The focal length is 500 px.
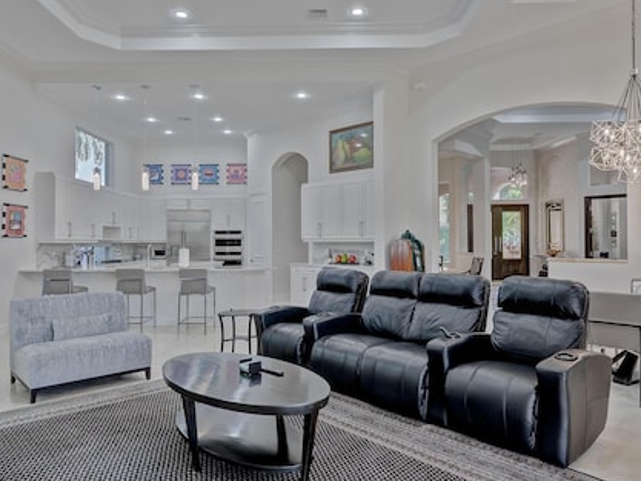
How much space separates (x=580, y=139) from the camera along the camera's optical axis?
10.6 meters

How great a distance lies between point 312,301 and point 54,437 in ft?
8.26

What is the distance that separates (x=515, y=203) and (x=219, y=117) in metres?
8.26

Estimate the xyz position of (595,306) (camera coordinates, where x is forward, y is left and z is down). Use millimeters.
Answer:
(4162, -2252, 541)

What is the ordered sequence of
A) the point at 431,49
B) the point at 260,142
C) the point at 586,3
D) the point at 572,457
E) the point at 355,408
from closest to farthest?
the point at 572,457
the point at 355,408
the point at 586,3
the point at 431,49
the point at 260,142

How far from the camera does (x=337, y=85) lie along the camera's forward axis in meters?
7.16

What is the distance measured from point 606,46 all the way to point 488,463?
198 inches

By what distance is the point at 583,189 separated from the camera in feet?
36.0

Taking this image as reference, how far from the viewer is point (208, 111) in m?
8.64

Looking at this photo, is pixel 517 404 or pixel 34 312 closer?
pixel 517 404

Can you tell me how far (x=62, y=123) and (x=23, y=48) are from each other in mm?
1869

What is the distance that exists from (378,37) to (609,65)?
266cm

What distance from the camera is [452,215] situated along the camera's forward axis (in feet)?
42.0

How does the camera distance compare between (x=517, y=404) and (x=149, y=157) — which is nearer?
(x=517, y=404)

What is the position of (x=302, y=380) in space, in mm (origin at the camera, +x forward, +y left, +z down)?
(2925, 110, 817)

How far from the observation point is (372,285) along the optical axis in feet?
14.9

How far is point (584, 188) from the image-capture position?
10.9m

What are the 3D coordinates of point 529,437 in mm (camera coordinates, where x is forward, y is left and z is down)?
(2925, -1203, 1134)

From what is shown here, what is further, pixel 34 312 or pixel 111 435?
pixel 34 312

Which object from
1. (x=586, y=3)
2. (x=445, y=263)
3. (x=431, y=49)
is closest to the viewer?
(x=586, y=3)

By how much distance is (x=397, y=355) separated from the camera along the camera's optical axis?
3.63 m

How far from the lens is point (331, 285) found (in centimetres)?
494

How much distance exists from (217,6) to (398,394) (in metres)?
4.62
